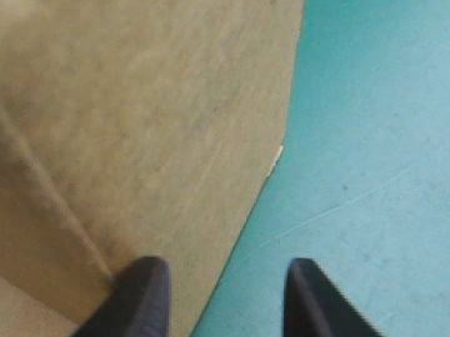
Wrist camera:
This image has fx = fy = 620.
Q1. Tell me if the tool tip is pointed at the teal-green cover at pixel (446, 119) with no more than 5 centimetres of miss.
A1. No.

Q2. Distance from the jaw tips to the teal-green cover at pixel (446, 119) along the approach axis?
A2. Approximately 13.5 centimetres.

